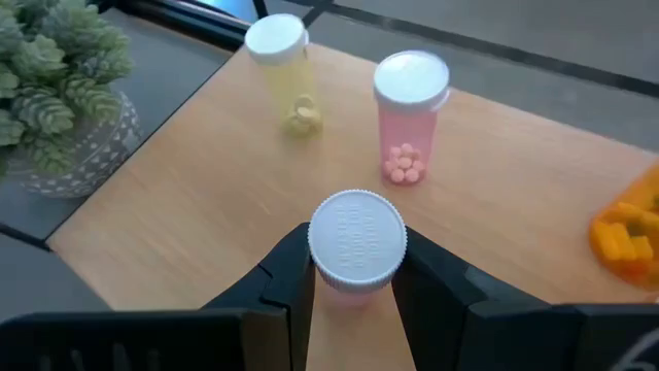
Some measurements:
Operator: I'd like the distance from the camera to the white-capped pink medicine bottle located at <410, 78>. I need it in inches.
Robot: Estimated at 4.6 inches.
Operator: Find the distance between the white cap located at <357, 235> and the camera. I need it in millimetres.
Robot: It's roughly 87 millimetres from the lens.
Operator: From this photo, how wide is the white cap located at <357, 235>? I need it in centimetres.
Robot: Maybe 2.6 centimetres.
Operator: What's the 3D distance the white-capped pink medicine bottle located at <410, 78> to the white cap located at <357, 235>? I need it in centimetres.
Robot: Close to 6.2 centimetres.
